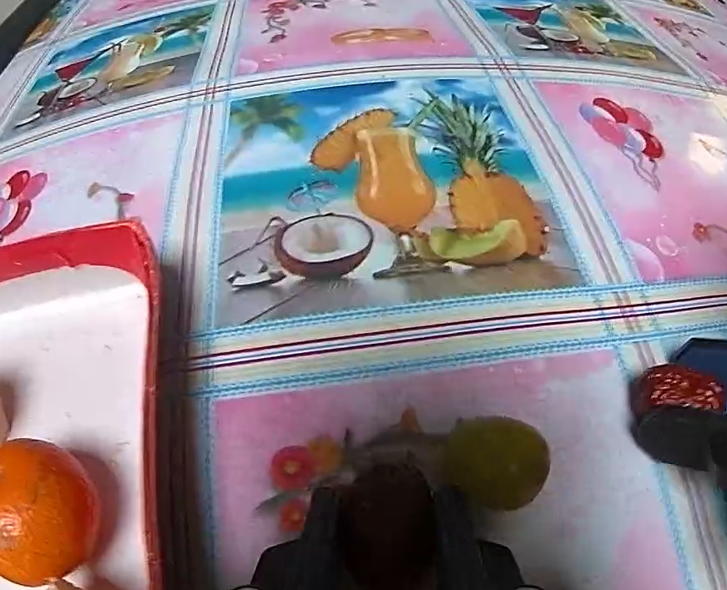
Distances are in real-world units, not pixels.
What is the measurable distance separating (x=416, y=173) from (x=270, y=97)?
0.088m

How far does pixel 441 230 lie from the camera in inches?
7.01

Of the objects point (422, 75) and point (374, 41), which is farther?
point (374, 41)

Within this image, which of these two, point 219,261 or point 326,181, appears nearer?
point 219,261

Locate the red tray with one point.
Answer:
(144, 341)

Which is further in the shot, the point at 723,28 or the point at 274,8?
the point at 723,28

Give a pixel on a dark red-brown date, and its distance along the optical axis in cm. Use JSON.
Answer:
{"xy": [390, 533], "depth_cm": 10.4}

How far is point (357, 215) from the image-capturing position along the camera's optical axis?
0.601 feet

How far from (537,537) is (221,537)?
0.083m

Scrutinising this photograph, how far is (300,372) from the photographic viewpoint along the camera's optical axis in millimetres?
147

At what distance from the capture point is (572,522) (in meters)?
0.118

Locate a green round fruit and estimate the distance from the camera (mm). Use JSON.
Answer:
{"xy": [496, 461], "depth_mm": 115}

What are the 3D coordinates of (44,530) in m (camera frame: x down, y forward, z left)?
(0.050, 0.091, 0.073)

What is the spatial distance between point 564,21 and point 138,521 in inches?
14.13

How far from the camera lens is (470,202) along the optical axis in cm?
18.6

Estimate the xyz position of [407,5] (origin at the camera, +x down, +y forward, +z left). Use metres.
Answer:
(-0.190, 0.297, -0.026)

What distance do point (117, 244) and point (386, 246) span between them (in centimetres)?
8.8

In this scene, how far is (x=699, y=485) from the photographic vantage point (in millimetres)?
122

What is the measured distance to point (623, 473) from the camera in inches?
4.95

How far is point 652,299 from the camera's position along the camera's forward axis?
0.528 ft
